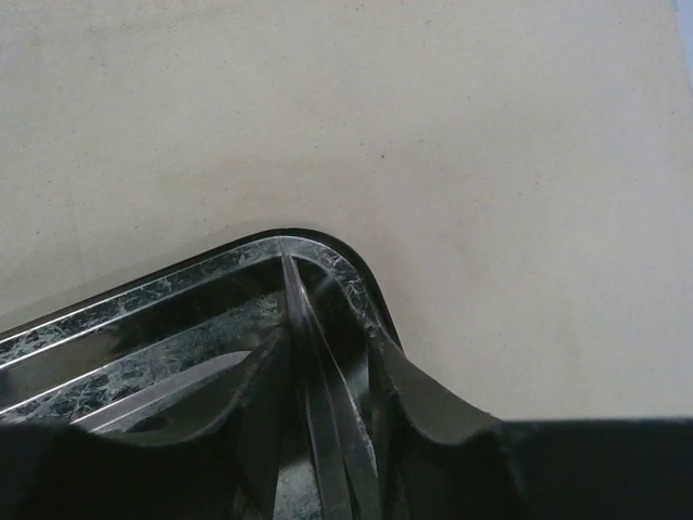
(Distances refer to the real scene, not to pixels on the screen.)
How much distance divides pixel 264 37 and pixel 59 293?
11.0cm

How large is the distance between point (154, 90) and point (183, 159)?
24 millimetres

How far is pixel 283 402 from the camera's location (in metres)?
0.114

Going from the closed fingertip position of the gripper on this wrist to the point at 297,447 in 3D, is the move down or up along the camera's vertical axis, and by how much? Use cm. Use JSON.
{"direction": "down", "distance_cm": 4.2}

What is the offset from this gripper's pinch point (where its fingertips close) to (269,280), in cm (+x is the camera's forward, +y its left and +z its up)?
(0.0, 2.1, 1.9)

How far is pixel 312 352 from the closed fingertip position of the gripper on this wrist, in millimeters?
11

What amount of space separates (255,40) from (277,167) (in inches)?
1.79

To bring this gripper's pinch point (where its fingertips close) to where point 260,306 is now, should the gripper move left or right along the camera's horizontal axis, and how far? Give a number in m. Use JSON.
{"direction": "left", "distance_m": 0.025}

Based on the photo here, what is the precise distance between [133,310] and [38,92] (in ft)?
0.240

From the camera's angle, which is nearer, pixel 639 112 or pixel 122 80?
pixel 122 80

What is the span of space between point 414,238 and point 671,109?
158mm

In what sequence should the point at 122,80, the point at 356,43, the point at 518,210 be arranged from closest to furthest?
the point at 122,80, the point at 356,43, the point at 518,210

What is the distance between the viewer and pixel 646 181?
0.669 ft

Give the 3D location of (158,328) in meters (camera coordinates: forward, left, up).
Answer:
(0.138, 0.064, -0.021)

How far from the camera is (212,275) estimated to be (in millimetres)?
142

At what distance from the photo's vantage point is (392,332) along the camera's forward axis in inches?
6.17

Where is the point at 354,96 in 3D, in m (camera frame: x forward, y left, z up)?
(0.159, 0.000, 0.063)

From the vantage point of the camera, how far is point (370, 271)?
0.156m

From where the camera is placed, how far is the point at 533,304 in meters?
0.183

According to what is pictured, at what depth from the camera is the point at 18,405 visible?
12.6 cm

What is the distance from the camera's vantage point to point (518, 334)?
0.181 meters

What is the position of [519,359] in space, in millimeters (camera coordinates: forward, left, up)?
(181, -71, -41)

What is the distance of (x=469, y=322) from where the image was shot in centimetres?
17.3

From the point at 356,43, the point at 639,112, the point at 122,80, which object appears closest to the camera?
the point at 122,80

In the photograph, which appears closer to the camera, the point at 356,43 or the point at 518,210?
the point at 356,43

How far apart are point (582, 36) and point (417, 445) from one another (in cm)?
21.8

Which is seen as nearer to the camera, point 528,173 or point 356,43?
point 356,43
